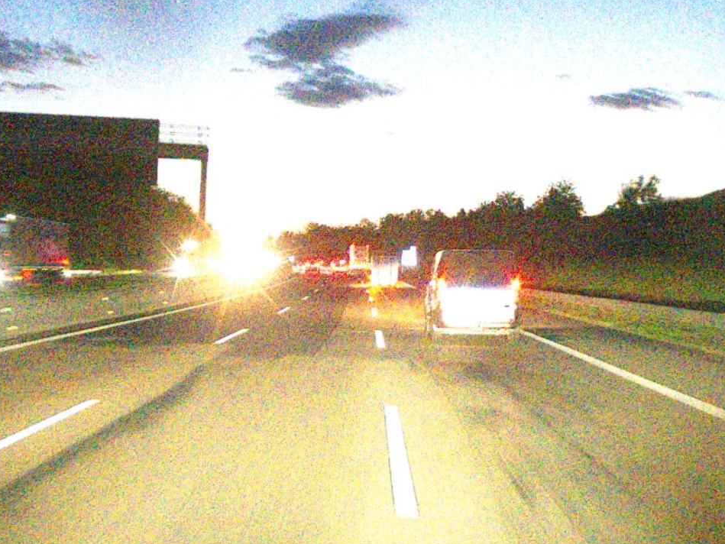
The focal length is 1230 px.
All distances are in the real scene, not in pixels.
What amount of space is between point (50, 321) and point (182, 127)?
126ft

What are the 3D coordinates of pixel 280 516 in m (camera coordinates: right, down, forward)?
(-0.52, 1.49, 7.94)

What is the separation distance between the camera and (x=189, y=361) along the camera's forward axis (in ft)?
67.6

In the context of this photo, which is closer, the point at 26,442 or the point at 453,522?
the point at 453,522

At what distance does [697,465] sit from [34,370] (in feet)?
37.7

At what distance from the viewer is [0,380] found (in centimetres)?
1694

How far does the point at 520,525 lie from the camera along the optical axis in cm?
764

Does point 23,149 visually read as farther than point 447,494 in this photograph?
Yes

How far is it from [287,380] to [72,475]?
27.3 feet

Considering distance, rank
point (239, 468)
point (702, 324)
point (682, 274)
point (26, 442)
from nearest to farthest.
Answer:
point (239, 468) < point (26, 442) < point (702, 324) < point (682, 274)

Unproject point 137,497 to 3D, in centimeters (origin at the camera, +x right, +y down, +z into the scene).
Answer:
(-153, 146, 844)

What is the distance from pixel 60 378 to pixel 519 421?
7.37 m

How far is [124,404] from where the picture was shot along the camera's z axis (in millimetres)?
14243

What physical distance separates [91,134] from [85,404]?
185 feet

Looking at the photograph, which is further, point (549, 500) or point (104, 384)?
point (104, 384)

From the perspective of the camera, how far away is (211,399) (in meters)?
14.8

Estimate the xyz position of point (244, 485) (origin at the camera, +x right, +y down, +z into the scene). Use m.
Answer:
(-0.85, 1.48, 9.02)

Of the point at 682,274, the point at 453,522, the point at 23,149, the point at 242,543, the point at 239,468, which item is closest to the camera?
the point at 242,543

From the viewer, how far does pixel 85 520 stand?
7.63 meters

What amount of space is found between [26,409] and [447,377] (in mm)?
6754

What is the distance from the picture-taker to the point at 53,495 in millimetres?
8491

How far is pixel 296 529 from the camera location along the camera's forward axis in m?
7.50

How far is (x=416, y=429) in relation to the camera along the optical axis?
1242 cm
